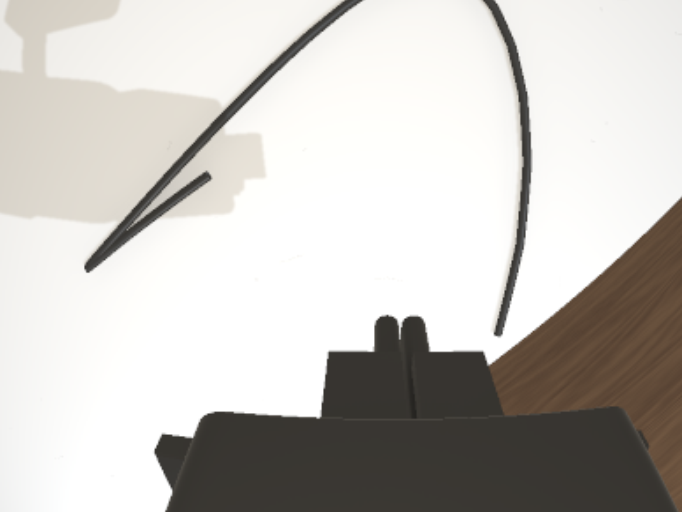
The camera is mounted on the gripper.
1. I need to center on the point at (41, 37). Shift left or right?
left
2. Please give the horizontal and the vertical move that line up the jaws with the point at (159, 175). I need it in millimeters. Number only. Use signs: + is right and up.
(-124, +18)
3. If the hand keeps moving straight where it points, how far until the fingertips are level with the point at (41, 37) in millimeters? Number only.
123
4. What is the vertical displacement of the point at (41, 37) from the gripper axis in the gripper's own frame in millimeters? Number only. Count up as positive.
+107
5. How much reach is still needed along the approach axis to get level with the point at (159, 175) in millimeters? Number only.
119
